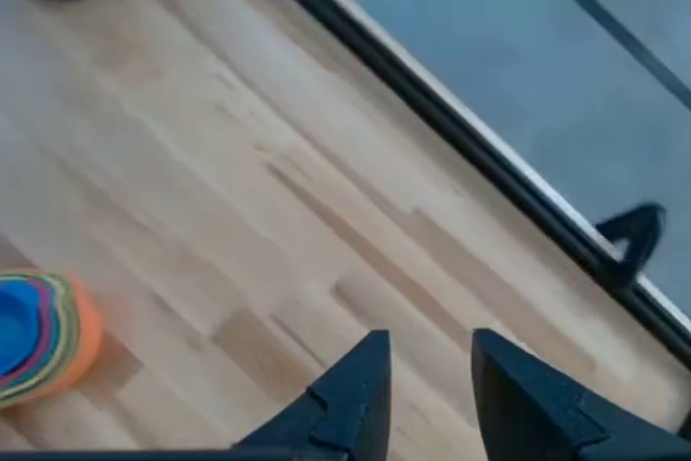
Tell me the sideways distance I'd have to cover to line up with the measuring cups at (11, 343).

0.243 meters left

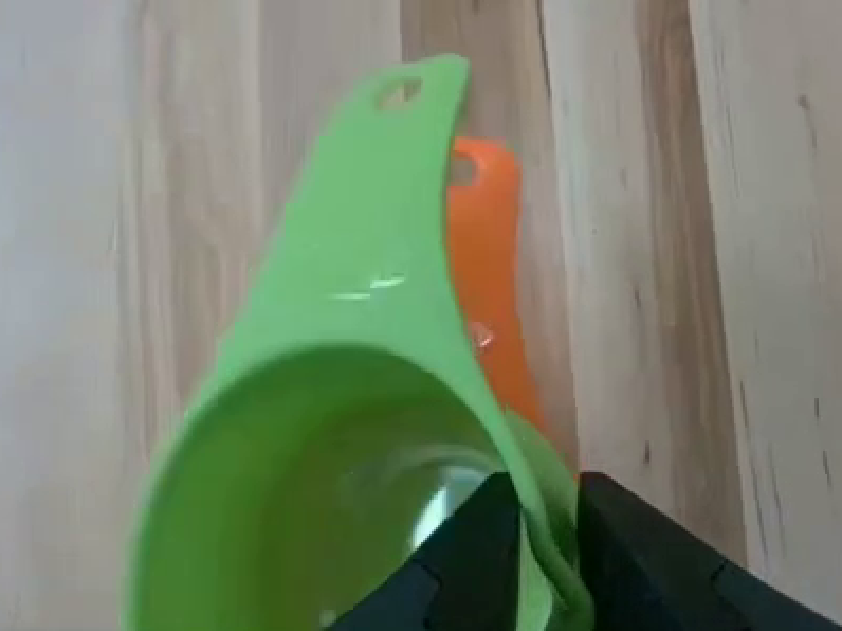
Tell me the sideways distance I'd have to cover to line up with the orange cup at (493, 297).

0.010 meters left

